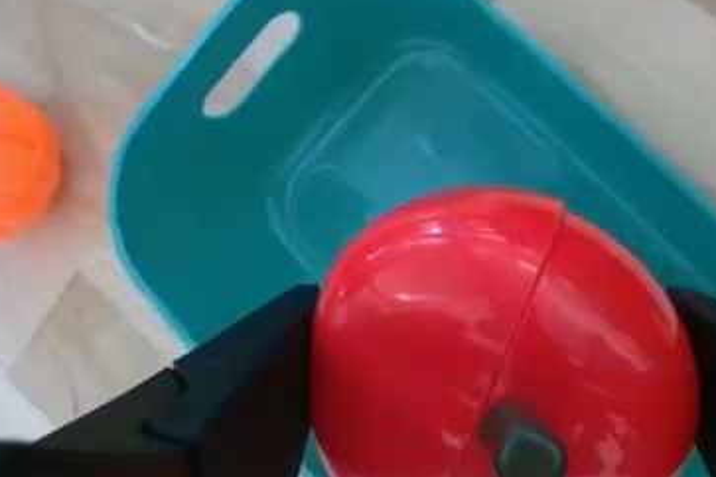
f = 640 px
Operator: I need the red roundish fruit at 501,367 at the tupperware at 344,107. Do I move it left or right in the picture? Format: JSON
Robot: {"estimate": "left"}
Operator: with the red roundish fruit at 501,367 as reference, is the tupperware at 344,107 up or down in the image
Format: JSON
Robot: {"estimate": "up"}
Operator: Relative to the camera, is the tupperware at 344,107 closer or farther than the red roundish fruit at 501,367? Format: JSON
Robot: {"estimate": "farther"}
